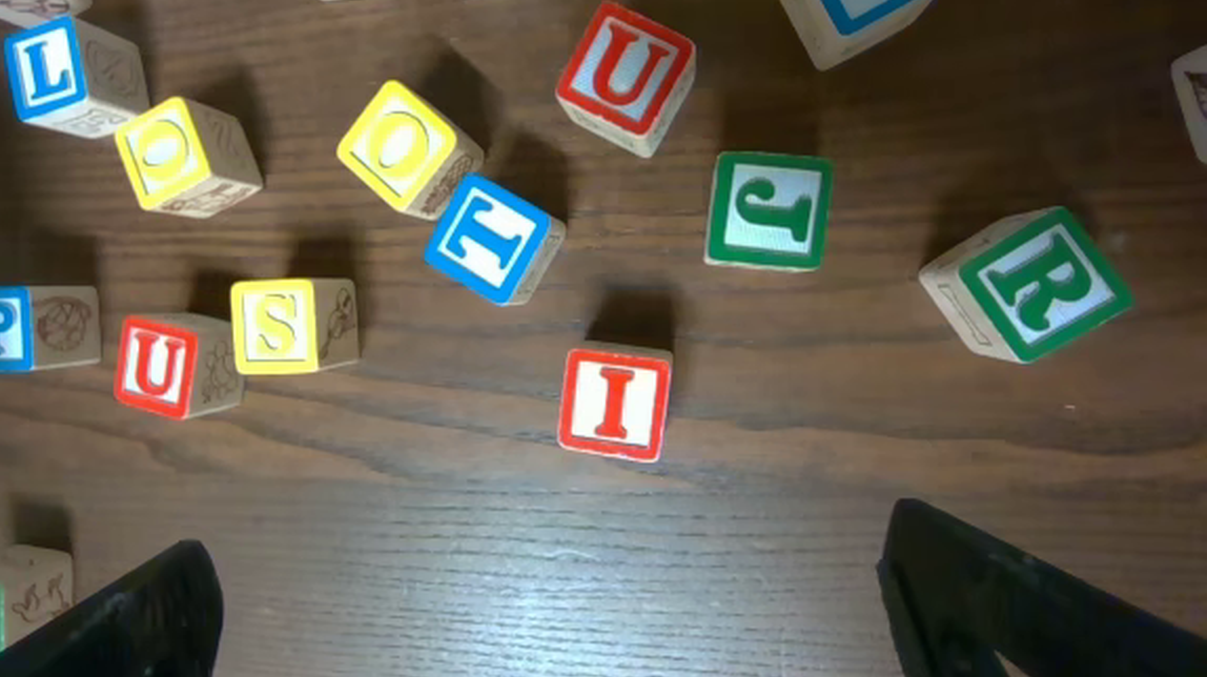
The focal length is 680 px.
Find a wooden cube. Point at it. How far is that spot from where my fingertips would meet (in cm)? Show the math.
Where the fingertips would meet: at (525, 580), depth ≈ 9.5 cm
Wooden cube: at (186, 152), depth ≈ 22.2 cm
Forward = object depth − fingertip depth = 22.2 − 9.5 = 12.7 cm
Right of the fingertips ≈ -11.1 cm
Down from the fingertips ≈ -9.3 cm
Straight-line distance = √(forward² + right² + down²) = √(12.7² + (-11.1)² + (-9.3)²) = 19.3 cm
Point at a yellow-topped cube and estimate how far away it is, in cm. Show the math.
Location: (404, 150)
Opposite edges: (377, 192), (440, 116)
Size in the image = √((440 − 377)² + (192 − 116)²) = 99 px
Actual size ≈ 3.0 cm
Distance from the camera = focal length × actual size ÷ size in the image = 680 × 3.0 ÷ 99 = 20.6 cm
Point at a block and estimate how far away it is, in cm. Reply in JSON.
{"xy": [1027, 289], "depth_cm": 17.1}
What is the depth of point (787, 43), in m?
0.208
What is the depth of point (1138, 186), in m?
0.190
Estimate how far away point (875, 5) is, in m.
0.175
